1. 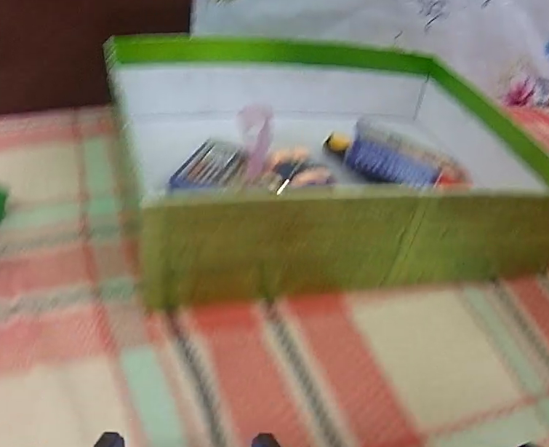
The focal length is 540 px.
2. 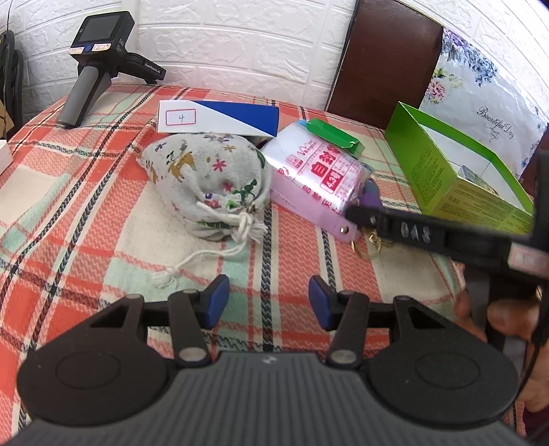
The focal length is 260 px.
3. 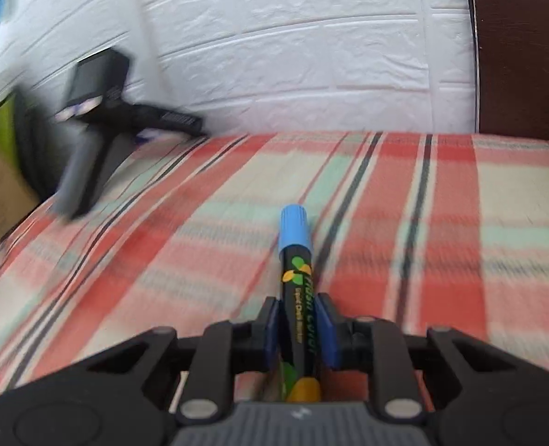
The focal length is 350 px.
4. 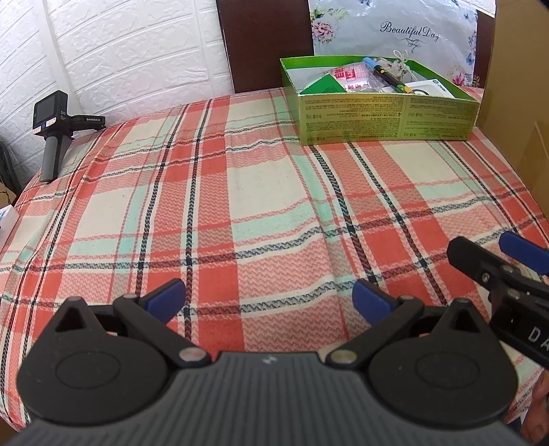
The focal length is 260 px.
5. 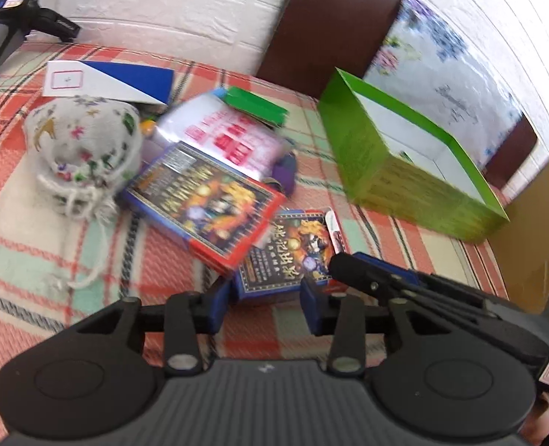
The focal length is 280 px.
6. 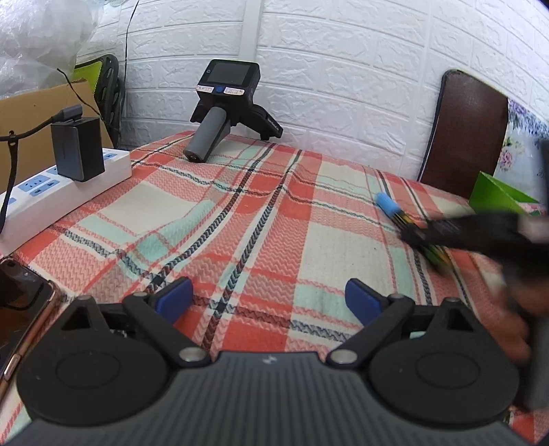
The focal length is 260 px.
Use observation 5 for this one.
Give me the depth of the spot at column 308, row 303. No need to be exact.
It's 12 cm away.
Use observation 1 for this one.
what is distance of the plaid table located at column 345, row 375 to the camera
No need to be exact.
The plaid table located at column 345, row 375 sits about 24 cm away.
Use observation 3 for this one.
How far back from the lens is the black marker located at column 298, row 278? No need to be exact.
Roughly 14 cm from the viewpoint.
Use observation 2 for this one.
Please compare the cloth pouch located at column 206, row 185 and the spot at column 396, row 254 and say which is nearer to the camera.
The cloth pouch located at column 206, row 185 is nearer.
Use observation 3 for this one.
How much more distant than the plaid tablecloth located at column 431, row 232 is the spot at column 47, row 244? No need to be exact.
by 10 cm
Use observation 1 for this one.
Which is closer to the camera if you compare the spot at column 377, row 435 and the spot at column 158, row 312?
The spot at column 377, row 435.
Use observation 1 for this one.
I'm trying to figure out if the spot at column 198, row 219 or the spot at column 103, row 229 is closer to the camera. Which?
That's the spot at column 198, row 219.
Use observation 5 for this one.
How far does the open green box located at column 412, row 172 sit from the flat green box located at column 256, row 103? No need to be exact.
15 cm
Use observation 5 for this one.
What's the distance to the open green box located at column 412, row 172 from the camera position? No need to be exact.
Estimated at 23 cm.
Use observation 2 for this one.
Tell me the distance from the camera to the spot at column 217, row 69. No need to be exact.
Maybe 38 cm.
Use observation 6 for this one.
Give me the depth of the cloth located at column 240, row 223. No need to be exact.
It's 22 cm away.
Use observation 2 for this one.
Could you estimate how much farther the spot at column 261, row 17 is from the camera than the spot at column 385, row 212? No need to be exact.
17 cm.
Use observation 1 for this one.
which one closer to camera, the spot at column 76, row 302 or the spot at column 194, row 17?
Going with the spot at column 76, row 302.
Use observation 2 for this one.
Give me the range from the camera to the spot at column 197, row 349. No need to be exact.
The spot at column 197, row 349 sits about 6 cm away.
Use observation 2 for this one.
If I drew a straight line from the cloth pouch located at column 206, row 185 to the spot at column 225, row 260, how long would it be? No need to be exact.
Somewhere around 5 cm.
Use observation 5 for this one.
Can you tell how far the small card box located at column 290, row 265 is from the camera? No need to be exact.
It's roughly 16 cm from the lens.
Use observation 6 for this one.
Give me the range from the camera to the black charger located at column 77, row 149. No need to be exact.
Roughly 17 cm from the viewpoint.
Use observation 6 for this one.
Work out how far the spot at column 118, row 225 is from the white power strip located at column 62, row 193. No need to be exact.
Best guess: 7 cm.
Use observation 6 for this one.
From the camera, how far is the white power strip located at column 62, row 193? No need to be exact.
The camera is 18 cm from the white power strip located at column 62, row 193.
